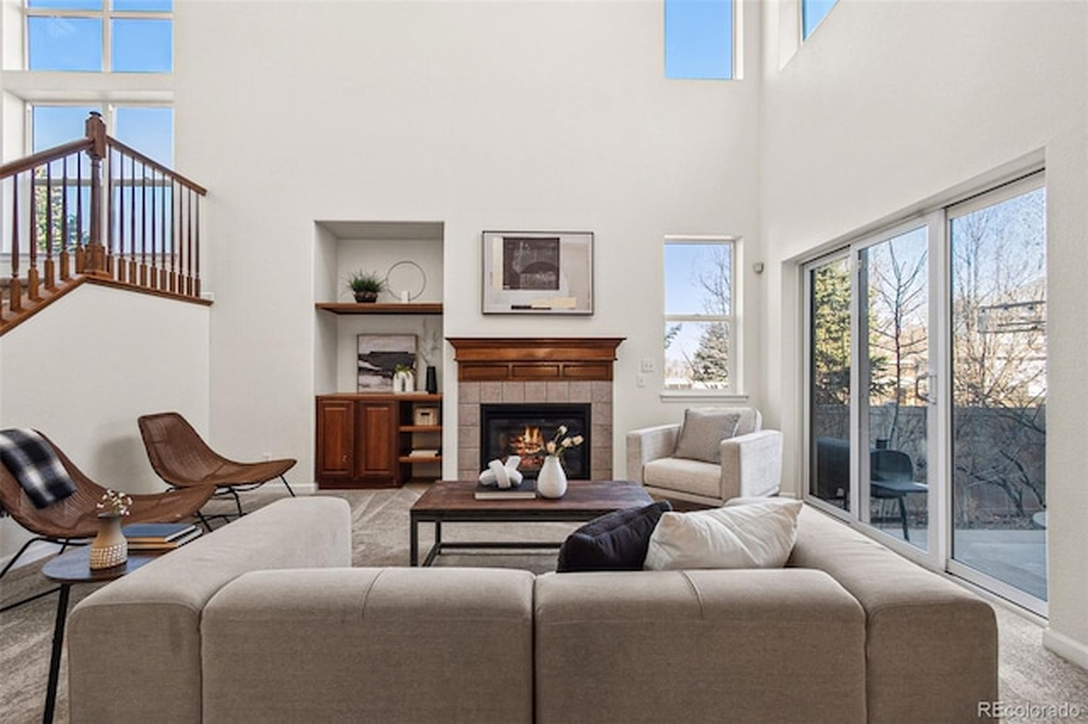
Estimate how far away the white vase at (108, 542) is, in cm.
177.6
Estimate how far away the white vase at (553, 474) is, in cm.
294.9
